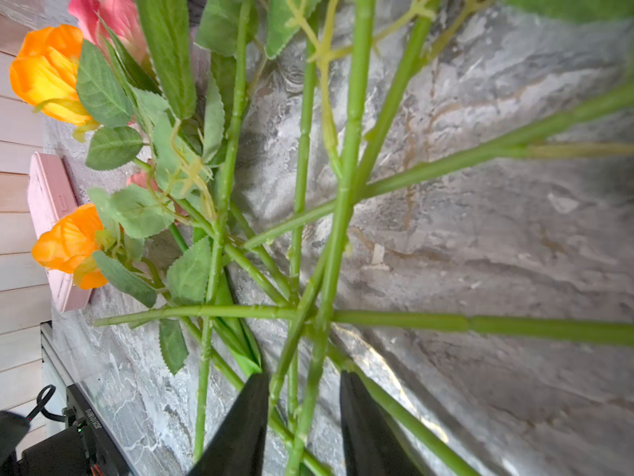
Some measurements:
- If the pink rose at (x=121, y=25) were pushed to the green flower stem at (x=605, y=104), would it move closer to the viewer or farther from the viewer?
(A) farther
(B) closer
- B
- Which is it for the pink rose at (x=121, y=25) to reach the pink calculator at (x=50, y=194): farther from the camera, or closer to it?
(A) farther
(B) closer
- A
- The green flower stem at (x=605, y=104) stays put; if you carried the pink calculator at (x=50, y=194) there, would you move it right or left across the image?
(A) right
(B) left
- A
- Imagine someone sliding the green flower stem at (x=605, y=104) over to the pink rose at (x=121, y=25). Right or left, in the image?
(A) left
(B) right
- A
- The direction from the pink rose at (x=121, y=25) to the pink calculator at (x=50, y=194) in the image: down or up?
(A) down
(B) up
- A
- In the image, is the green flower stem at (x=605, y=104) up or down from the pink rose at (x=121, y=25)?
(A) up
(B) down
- B
